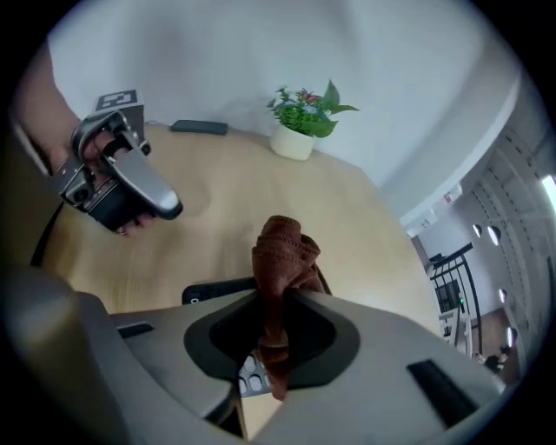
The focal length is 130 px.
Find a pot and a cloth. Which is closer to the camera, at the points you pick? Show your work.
Pot: at (291, 143), depth ≈ 31.3 cm
Cloth: at (282, 253), depth ≈ 9.6 cm
Depths: 9.6 < 31.3
Closer to the camera: cloth
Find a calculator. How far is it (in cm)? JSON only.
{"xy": [208, 292], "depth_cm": 10.5}
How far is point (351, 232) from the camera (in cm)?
26.5
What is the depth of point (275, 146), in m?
0.328
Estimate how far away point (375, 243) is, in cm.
27.7
